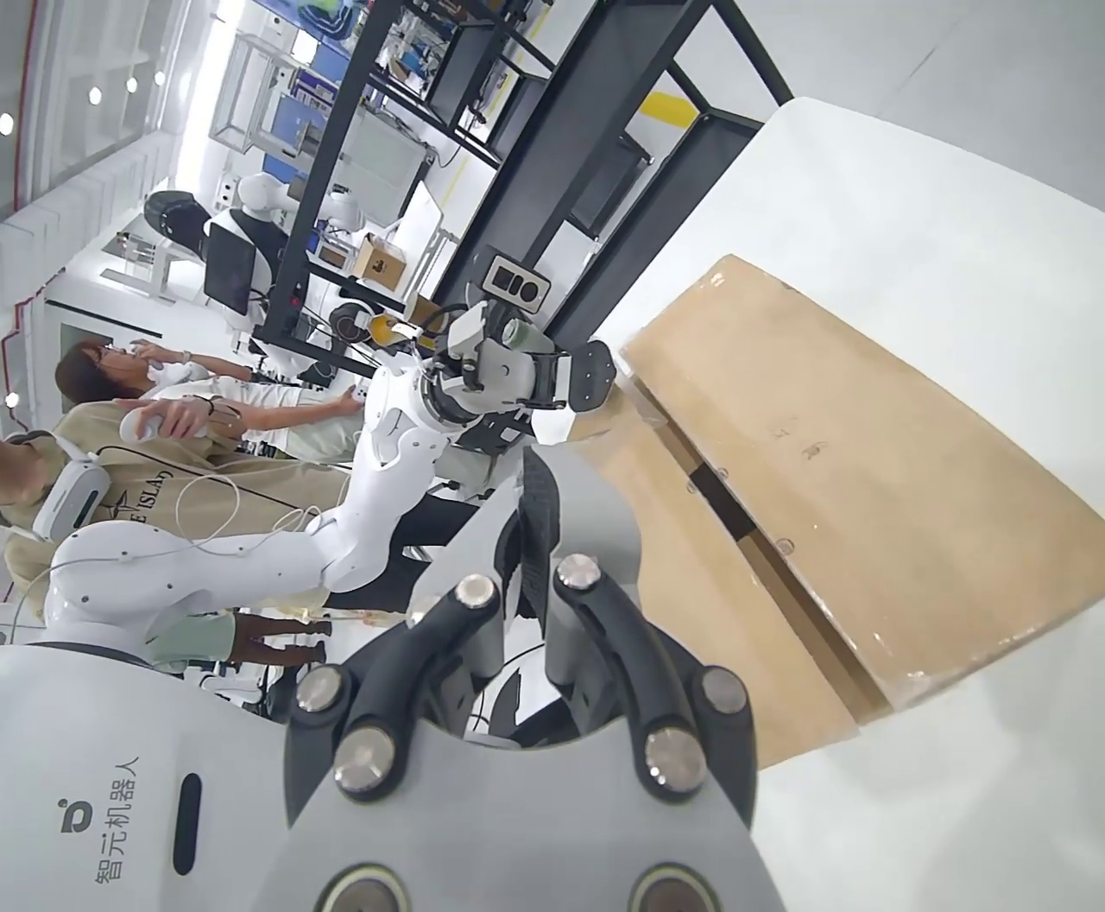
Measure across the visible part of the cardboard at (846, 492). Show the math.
Actual span: about 13.1 cm
Edges: (783, 569), (937, 385)
Apparent span = sqrt((937 - 783)^2 + (569 - 385)^2) = 240 px
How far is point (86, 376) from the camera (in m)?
1.042
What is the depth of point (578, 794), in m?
0.053
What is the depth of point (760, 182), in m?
0.515
